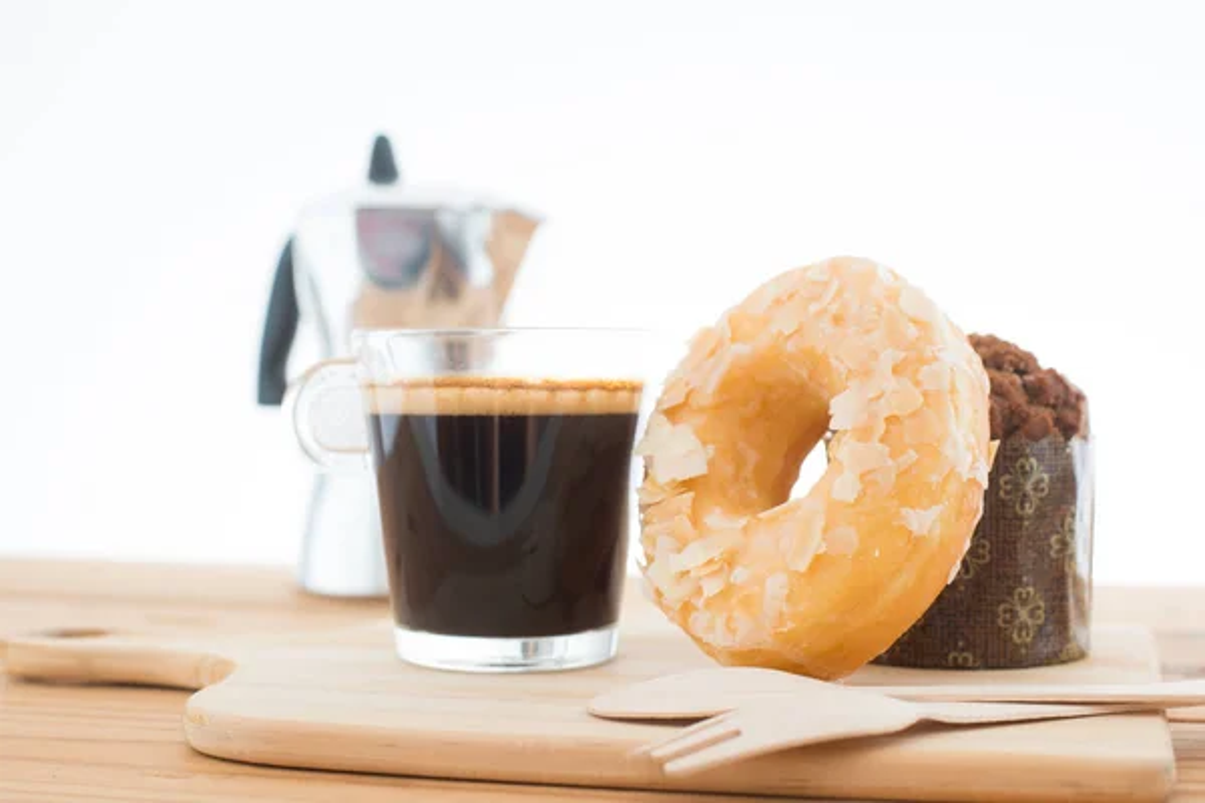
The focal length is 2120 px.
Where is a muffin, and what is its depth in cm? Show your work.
Location: (1021, 532)
Endpoints: (993, 665), (1049, 368)
Size in the image = √((1049 - 993)² + (665 - 368)²) = 302 px
True size ≈ 7.1 cm
Depth = focal length · true size / size in the image = 2120 · 7.1 / 302 = 49.8 cm
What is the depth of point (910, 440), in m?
0.446
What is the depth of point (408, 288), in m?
0.675
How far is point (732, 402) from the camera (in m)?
0.489
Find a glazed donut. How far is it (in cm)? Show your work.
Location: (862, 494)
Endpoints: (738, 663), (894, 274)
Size in the image = √((894 - 738)² + (663 - 274)²) = 419 px
True size ≈ 9.1 cm
Depth = focal length · true size / size in the image = 2120 · 9.1 / 419 = 46.0 cm
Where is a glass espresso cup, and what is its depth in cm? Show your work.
Location: (493, 486)
Endpoints: (444, 334), (553, 667)
Size in the image = √((553 - 444)² + (667 - 334)²) = 350 px
True size ≈ 8.3 cm
Depth = focal length · true size / size in the image = 2120 · 8.3 / 350 = 50.3 cm
